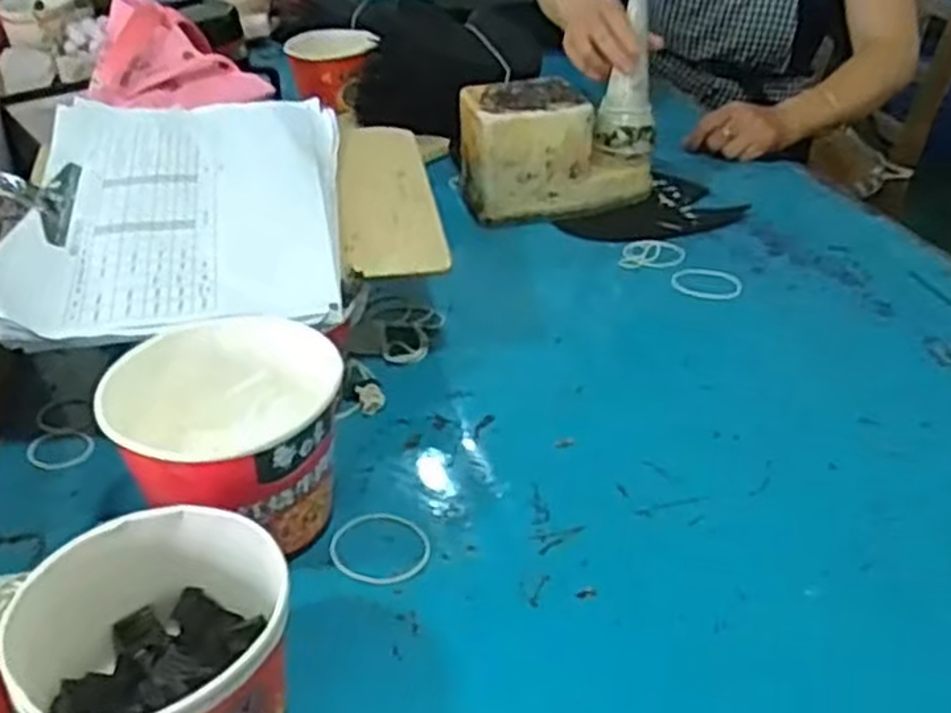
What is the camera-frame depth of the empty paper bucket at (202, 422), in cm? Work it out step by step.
Edges: (92, 405), (337, 405)
True span parallel to the image plane ≈ 14.2 cm
Span in pixels = 337 - 92 = 245 px
Focal length ≈ 900 px
Depth = focal length * true span / span in pixels = 900 * 14.2 / 245 = 52.2 cm
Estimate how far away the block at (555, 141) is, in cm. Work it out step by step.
Edges: (460, 160), (650, 160)
True span parallel to the image plane ≈ 19.5 cm
Span in pixels = 650 - 460 = 190 px
Depth = focal length * true span / span in pixels = 900 * 19.5 / 190 = 92.4 cm
